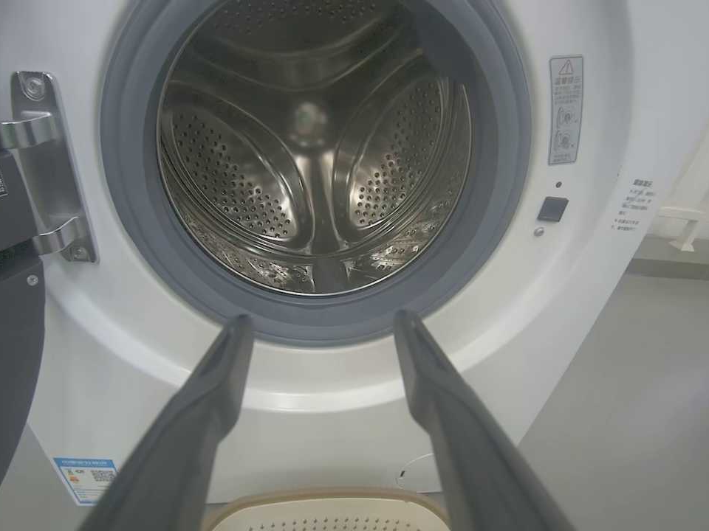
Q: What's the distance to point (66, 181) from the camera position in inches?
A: 10.0 in from the camera.
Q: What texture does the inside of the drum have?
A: Shiny metal with many small holes
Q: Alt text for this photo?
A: A gripper's two fingers point toward the open, empty drum of a white front-loading washer.
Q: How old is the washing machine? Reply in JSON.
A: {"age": null, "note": "can't tell from the photo"}
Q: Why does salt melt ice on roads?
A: Salt lowers the freezing point of water, so the ice melts at temperatures below its usual melting point.
